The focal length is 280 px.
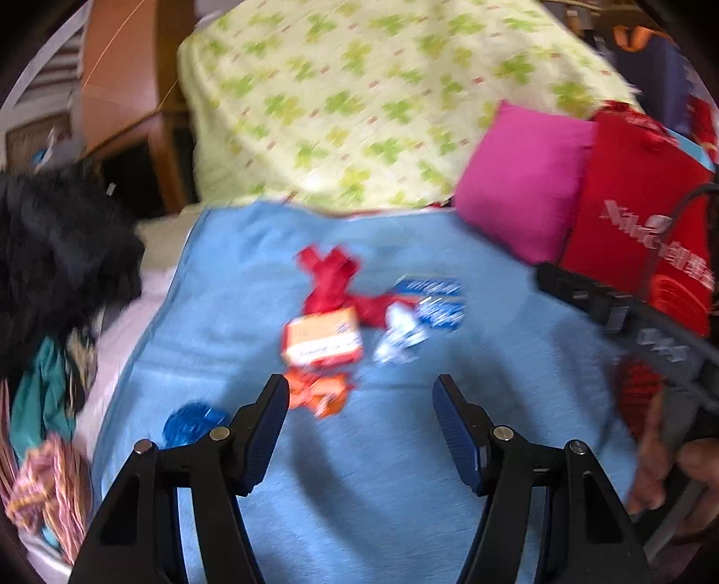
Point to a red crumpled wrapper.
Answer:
[335, 280]

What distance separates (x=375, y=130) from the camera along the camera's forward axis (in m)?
0.786

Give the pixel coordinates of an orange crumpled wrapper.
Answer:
(321, 395)

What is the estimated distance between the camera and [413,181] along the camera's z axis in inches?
31.38

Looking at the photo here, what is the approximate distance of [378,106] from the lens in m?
0.754

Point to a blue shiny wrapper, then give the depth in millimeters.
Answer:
(191,425), 189 millimeters

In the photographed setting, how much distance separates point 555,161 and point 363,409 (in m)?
0.531

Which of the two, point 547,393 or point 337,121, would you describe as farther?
point 337,121

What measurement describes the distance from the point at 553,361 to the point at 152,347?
587mm

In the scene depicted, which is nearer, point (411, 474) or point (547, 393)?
point (411, 474)

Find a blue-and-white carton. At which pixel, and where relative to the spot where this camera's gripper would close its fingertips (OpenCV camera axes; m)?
[438, 301], offset (0.100, -0.044, 0.205)

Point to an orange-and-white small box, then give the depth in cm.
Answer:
(322, 341), 29.4 cm

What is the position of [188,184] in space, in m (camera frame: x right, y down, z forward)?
(-0.613, -0.444, 0.780)

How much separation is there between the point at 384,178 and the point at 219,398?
75.7cm

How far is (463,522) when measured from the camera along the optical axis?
6.58 inches

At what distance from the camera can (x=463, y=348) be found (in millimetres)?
319

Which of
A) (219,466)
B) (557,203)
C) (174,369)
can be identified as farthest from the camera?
(557,203)

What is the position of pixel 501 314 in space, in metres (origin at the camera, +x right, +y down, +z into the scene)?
(0.205, 0.008, 0.359)

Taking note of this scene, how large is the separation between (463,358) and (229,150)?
973 millimetres

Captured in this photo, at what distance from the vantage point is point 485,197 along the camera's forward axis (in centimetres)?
52.7

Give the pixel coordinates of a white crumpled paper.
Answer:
[398,335]

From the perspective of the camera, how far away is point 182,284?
485mm

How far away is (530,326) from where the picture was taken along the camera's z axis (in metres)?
0.336
